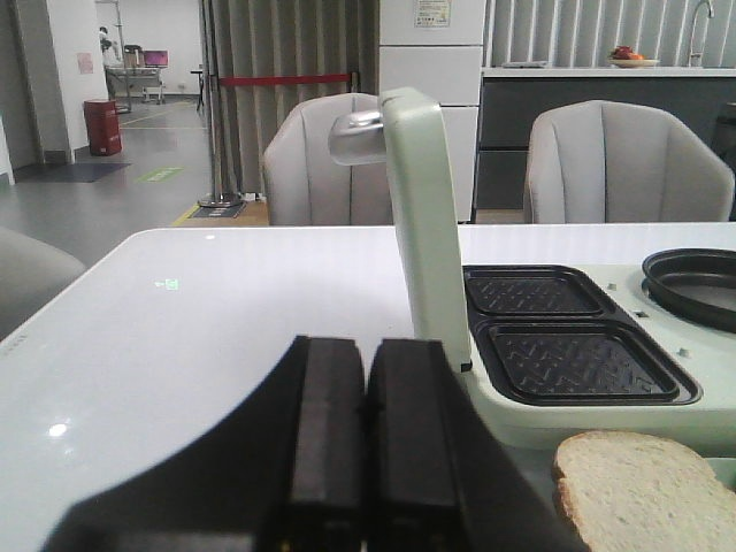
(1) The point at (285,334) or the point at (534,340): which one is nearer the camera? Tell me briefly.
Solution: The point at (534,340), it seems.
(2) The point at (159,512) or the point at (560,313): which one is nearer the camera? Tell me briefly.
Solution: The point at (159,512), it seems.
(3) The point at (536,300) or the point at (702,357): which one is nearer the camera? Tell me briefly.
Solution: The point at (702,357), it seems.
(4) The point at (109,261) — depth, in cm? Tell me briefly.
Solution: Somewhere near 79.0 centimeters.
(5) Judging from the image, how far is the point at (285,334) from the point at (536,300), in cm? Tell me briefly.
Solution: It comes to 25.2 centimeters.
